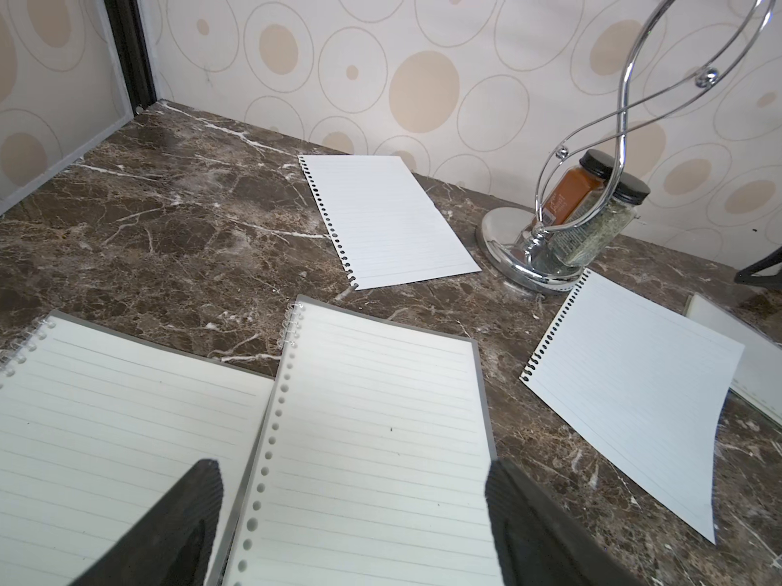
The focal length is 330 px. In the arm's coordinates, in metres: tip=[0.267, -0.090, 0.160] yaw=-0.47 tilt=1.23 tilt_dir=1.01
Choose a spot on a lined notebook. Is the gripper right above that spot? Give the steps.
Lined notebook: at (363, 507)
Spot straight below the gripper: (294, 551)
Gap right in the picture ≈ 0.044 m
Gap up in the picture ≈ 0.024 m
Picture right, in the arm's axes = (cos(yaw), sin(yaw)) = (cos(-0.47), sin(-0.47)) = (0.892, -0.453)
Picture up, in the arm's axes = (-sin(yaw), cos(yaw)) = (0.453, 0.892)
Move = gap right × picture right + gap up × picture up = 0.044 × (0.892, -0.453) + 0.024 × (0.453, 0.892) = (0.050, 0.001) m
Goal = tip + move = (0.267, -0.090) + (0.050, 0.001) = (0.317, -0.089) m
Length of the move = √(0.050² + 0.001²) = 0.050 m
Lined up (within 0.02 m)? 0.050 ≥ 0.02, so no
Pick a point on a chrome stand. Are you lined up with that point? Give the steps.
Chrome stand: at (513, 235)
Spot straight below the gripper: (294, 551)
Gap right in the picture ≈ 0.253 m
Gap up in the picture ≈ 0.328 m
Picture right, in the arm's axes = (cos(yaw), sin(yaw)) = (cos(-0.47), sin(-0.47)) = (0.892, -0.453)
Picture up, in the arm's axes = (-sin(yaw), cos(yaw)) = (0.453, 0.892)
Move = gap right × picture right + gap up × picture up = 0.253 × (0.892, -0.453) + 0.328 × (0.453, 0.892) = (0.374, 0.178) m
Goal = tip + move = (0.267, -0.090) + (0.374, 0.178) = (0.641, 0.088) m
Length of the move = √(0.374² + 0.178²) = 0.414 m
Lined up (within 0.02 m)? 0.414 ≥ 0.02, so no
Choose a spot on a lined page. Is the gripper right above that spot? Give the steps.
Lined page: at (396, 240)
Spot straight below the gripper: (294, 551)
Gap right in the picture ≈ 0.092 m
Gap up in the picture ≈ 0.300 m
Picture right, in the arm's axes = (cos(yaw), sin(yaw)) = (cos(-0.47), sin(-0.47)) = (0.892, -0.453)
Picture up, in the arm's axes = (-sin(yaw), cos(yaw)) = (0.453, 0.892)
Move = gap right × picture right + gap up × picture up = 0.092 × (0.892, -0.453) + 0.300 × (0.453, 0.892) = (0.218, 0.226) m
Goal = tip + move = (0.267, -0.090) + (0.218, 0.226) = (0.485, 0.136) m
Length of the move = √(0.218² + 0.226²) = 0.314 m
Lined up (within 0.02 m)? 0.314 ≥ 0.02, so no
